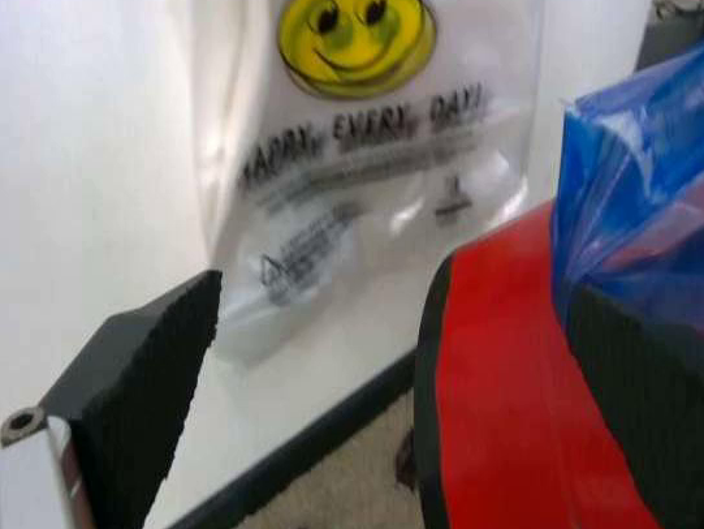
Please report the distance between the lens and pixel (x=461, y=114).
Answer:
Somewhere near 14.3 inches.
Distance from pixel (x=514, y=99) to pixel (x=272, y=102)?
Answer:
It's about 8.5 inches.
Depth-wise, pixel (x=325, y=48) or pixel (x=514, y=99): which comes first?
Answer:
Pixel (x=325, y=48) is closer to the camera.
